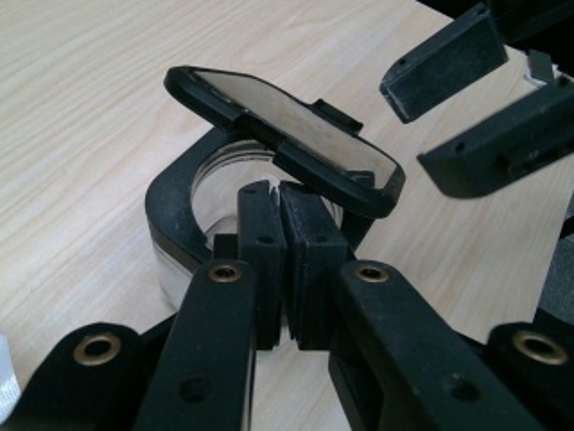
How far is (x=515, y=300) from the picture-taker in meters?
0.246

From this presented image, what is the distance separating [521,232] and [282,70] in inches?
8.20

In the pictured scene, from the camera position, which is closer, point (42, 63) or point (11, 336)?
point (11, 336)

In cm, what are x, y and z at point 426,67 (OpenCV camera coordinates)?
(4.9, -5.2, 14.2)

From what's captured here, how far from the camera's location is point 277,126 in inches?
5.09

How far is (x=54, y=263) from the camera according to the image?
19.5 centimetres

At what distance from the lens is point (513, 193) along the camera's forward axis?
0.965ft

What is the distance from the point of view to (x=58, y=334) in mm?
177

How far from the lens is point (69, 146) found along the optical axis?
23.4 cm

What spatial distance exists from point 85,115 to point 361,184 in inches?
8.22

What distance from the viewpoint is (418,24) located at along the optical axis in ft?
1.294

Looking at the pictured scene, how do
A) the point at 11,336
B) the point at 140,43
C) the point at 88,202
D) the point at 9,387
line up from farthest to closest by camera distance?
the point at 140,43, the point at 88,202, the point at 11,336, the point at 9,387

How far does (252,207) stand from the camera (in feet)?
0.313

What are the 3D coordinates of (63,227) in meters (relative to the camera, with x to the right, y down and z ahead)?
(-0.125, 0.006, 0.206)

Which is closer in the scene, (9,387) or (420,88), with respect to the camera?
(9,387)

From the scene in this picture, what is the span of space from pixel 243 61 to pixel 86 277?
20.6cm

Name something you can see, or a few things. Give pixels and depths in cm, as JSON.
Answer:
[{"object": "black collar", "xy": [169, 207], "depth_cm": 13.3}]

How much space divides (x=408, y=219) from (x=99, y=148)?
0.668ft
